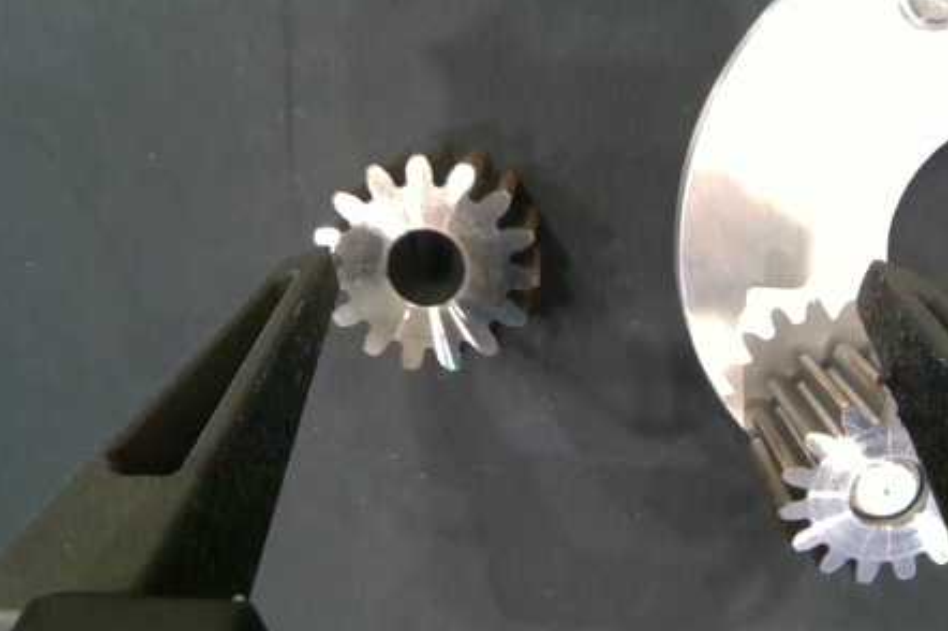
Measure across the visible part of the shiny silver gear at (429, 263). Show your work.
Actual size: about 4.0 cm
Opposite edges: (407, 161), (453, 369)
Apparent size = sqrt((453 - 407)^2 + (369 - 161)^2) = 213 px
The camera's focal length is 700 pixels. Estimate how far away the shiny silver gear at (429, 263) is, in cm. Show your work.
Distance = focal length * actual size / apparent size = 700 * 4.0 / 213 = 13.1 cm
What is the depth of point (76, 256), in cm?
15.6
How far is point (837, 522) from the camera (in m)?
0.136
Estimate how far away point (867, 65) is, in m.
0.135
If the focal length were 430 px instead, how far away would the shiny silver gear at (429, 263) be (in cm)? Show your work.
Distance = focal length * actual size / apparent size = 430 * 4.0 / 213 = 8.1 cm
